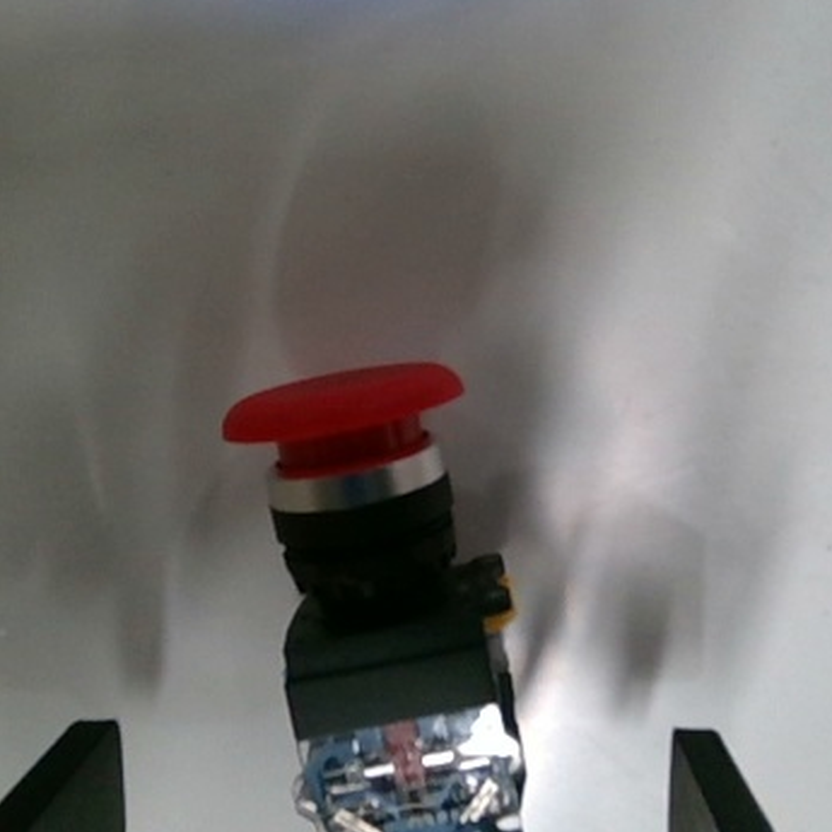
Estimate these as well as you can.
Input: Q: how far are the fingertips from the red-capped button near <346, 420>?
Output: About 63 mm
